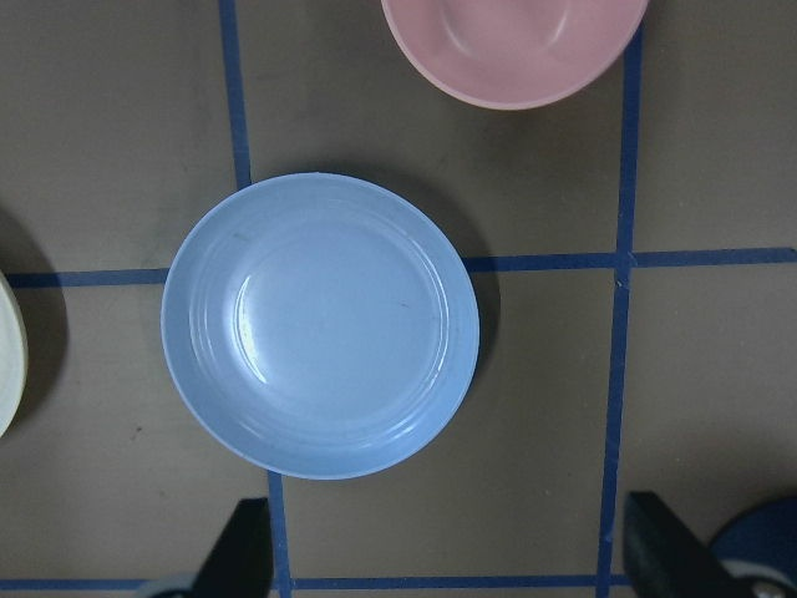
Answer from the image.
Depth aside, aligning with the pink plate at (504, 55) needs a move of five centimetres right and eighteen centimetres up.
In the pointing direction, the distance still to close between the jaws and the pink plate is twenty centimetres.
